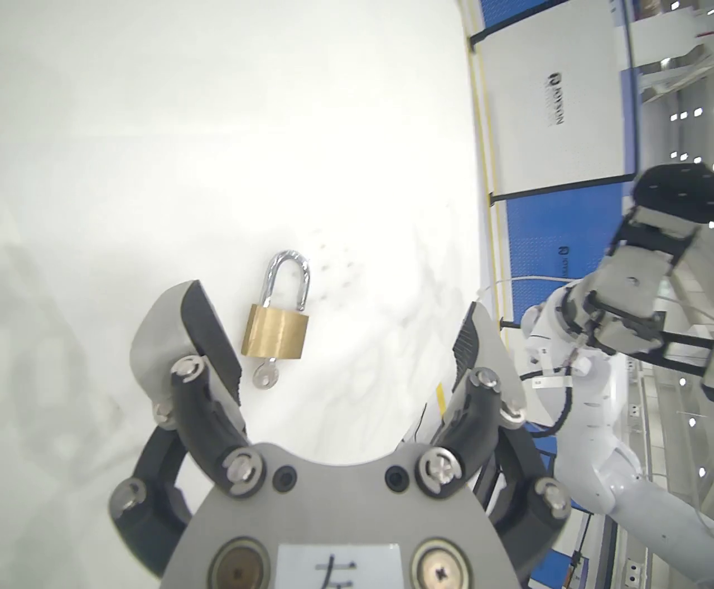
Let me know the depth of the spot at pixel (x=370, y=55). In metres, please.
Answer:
~0.245m
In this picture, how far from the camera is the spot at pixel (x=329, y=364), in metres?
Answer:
~0.242m
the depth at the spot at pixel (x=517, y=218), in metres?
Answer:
~2.558m
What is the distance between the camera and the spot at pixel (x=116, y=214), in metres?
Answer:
~0.122m
